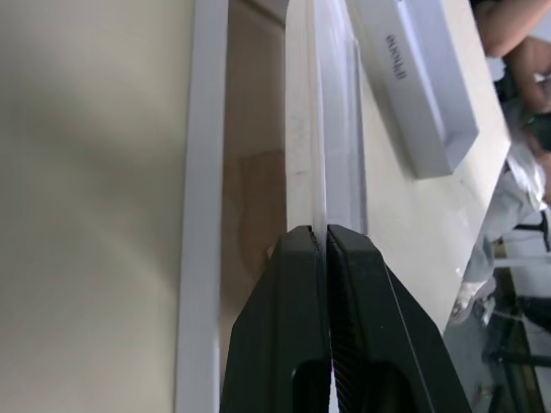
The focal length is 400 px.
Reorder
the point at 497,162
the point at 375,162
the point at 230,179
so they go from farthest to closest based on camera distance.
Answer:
the point at 497,162 → the point at 375,162 → the point at 230,179

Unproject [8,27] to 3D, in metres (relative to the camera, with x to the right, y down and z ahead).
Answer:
(-0.073, -0.049, 0.108)

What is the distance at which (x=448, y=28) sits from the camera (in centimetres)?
31.7

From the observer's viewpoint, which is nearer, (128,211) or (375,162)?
(128,211)

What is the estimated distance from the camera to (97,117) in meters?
0.12

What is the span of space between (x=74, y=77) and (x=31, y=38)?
1.4cm

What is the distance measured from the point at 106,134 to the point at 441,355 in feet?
0.37

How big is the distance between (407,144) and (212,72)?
187mm

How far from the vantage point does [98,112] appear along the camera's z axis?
12.5 cm

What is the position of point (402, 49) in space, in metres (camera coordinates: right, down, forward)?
(0.083, -0.103, 0.258)

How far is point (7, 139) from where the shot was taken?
105 millimetres

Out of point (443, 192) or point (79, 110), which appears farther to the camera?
point (443, 192)

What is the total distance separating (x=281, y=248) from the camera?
0.263ft

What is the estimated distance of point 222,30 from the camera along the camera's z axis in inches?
5.90

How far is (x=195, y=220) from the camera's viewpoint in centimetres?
13.8

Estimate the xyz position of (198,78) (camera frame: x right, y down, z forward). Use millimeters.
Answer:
(-29, -49, 152)

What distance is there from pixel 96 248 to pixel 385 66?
0.741 ft

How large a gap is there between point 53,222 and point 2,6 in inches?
2.38

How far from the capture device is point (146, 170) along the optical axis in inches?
5.31

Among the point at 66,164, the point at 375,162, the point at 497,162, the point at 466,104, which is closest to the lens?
the point at 66,164

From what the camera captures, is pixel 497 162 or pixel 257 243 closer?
pixel 257 243

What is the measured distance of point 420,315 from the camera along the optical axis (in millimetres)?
67

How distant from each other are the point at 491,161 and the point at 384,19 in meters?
0.31
